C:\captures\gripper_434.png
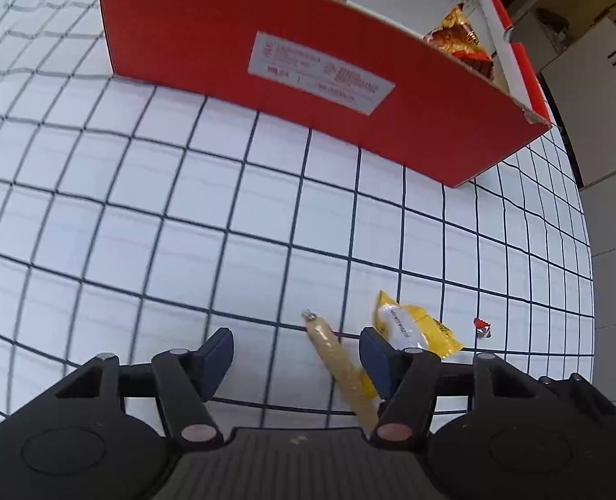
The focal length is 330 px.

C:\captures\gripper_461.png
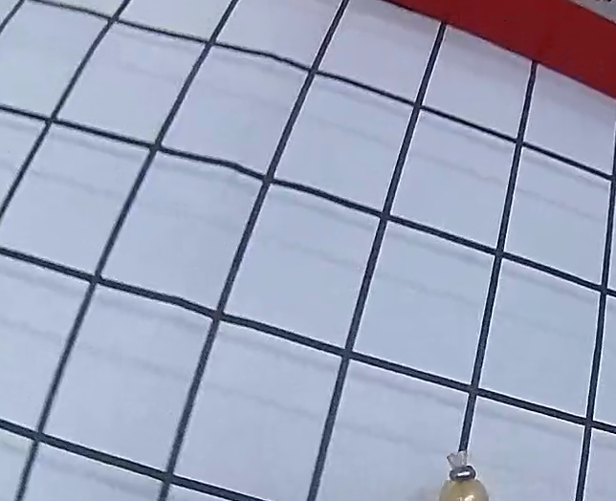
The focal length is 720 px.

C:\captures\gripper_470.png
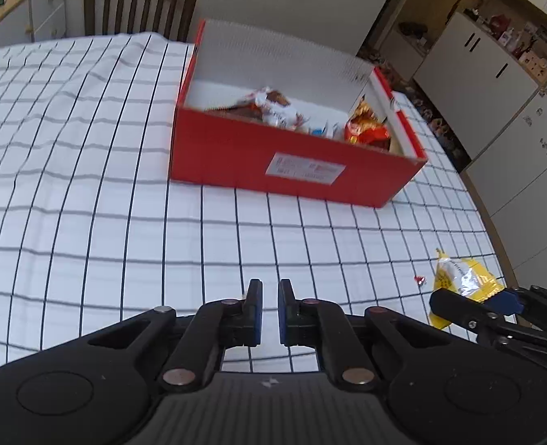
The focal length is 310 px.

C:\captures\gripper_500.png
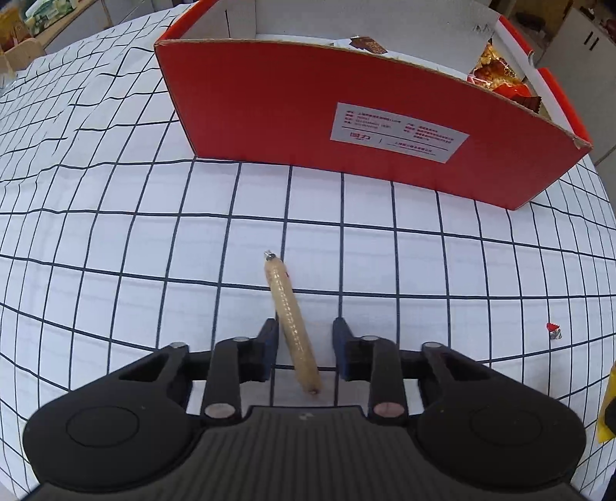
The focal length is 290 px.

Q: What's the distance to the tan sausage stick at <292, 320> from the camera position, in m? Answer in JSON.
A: {"answer_m": 0.157}
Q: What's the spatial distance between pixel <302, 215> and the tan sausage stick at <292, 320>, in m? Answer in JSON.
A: {"answer_m": 0.071}
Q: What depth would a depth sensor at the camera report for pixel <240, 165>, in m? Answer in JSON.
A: {"answer_m": 0.200}
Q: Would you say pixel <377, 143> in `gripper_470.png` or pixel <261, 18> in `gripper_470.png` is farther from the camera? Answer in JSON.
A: {"answer": "pixel <261, 18> in `gripper_470.png`"}
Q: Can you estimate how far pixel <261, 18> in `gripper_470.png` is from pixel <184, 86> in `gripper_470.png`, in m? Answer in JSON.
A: {"answer_m": 1.011}
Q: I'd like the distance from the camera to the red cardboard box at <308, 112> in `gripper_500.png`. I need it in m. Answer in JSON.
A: {"answer_m": 0.145}
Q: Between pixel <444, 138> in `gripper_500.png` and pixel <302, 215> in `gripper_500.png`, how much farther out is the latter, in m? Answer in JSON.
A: {"answer_m": 0.046}
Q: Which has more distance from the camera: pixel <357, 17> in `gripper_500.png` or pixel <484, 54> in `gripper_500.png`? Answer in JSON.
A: {"answer": "pixel <357, 17> in `gripper_500.png`"}
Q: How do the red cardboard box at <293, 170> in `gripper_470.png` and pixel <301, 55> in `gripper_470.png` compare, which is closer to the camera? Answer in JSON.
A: {"answer": "red cardboard box at <293, 170> in `gripper_470.png`"}
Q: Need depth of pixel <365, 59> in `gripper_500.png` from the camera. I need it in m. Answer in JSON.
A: {"answer_m": 0.104}
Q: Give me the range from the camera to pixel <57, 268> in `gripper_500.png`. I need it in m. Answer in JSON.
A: {"answer_m": 0.165}
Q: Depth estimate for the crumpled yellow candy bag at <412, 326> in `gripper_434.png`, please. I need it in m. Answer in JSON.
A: {"answer_m": 0.170}
